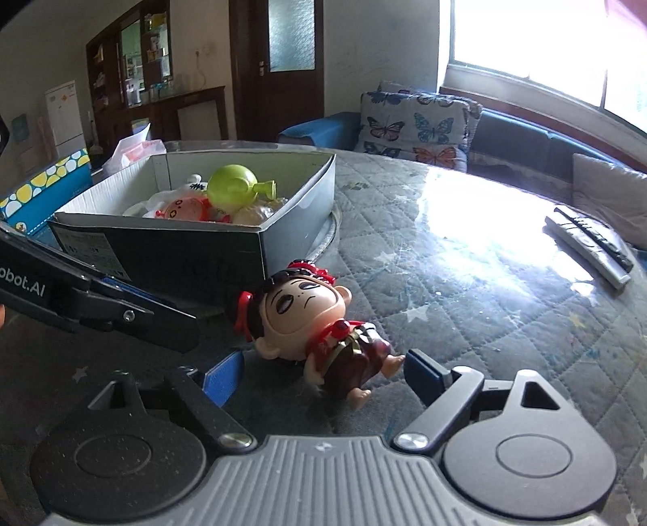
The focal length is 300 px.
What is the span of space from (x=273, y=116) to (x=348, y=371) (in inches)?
104.71

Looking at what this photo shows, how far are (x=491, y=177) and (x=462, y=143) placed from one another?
256mm

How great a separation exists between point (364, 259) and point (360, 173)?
0.243 meters

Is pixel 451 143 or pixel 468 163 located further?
pixel 468 163

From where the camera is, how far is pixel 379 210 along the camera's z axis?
1.166 ft

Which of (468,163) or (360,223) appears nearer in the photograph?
(360,223)

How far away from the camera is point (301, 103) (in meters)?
2.123

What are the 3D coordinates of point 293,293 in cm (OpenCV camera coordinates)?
(-1.7, 0.7, 16.3)

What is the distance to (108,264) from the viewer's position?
234 mm

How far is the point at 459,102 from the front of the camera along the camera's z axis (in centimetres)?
124.5

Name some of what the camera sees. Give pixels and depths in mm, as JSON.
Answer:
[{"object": "quilted worktop", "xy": [465, 291], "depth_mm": 241}]

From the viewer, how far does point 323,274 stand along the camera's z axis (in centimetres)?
19.5

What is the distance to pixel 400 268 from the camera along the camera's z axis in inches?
10.52

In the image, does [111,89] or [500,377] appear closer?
[500,377]

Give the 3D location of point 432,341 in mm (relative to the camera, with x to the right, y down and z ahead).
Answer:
(78, 43, 201)

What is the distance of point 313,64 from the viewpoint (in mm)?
2002

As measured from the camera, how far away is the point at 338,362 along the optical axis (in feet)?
0.458

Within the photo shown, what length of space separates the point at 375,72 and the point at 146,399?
2107 millimetres
